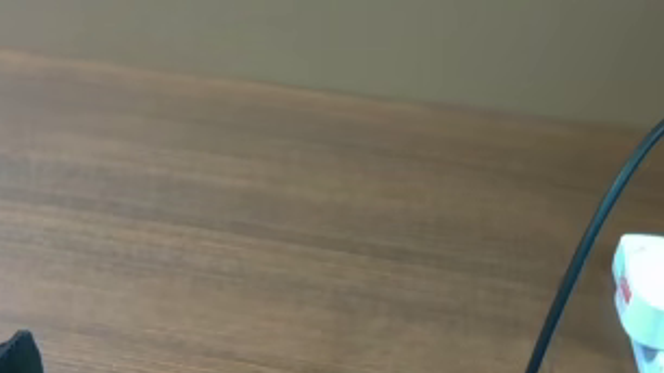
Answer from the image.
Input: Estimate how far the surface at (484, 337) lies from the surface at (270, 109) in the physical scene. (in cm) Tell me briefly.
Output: Approximately 29.4 centimeters.
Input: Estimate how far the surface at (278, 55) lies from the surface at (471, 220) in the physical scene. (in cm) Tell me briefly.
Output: Approximately 26.1 centimeters.
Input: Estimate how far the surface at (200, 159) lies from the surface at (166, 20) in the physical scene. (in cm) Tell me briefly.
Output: Approximately 18.4 centimeters.
